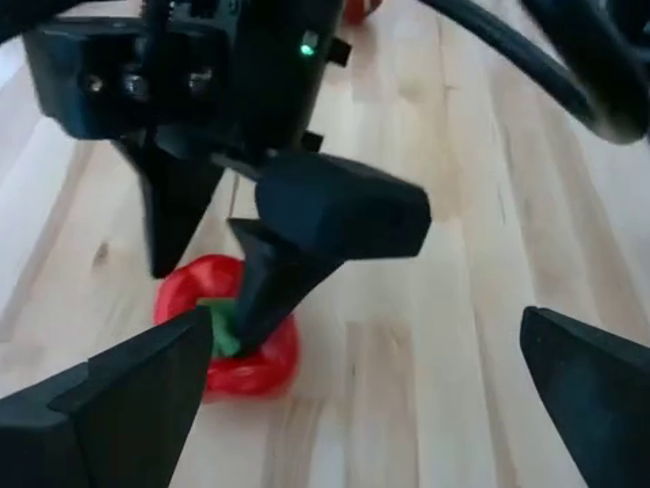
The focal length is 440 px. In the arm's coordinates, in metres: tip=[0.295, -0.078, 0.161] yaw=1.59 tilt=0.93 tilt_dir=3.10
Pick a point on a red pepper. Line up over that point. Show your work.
Red pepper: at (255, 377)
Spot straight below the gripper: (323, 443)
Offset right in the image ≈ -0.037 m
Offset up in the image ≈ 0.018 m
Image right, in the arm's axes = (cos(yaw), sin(yaw)) = (cos(1.59), sin(1.59)) = (-0.019, 1.000)
Image up, in the arm's axes = (-sin(yaw), cos(yaw)) = (-1.000, -0.019)
Move = offset right × image right + offset up × image up = -0.037 × (-0.019, 1.000) + 0.018 × (-1.000, -0.019) = (-0.017, -0.037) m
Target = tip + move = (0.295, -0.078) + (-0.017, -0.037) = (0.278, -0.115) m
Distance to move = √((-0.017)² + (-0.037)²) = 0.041 m
Lined up before moving (within 0.02 m)? 0.041 ≥ 0.02, so no
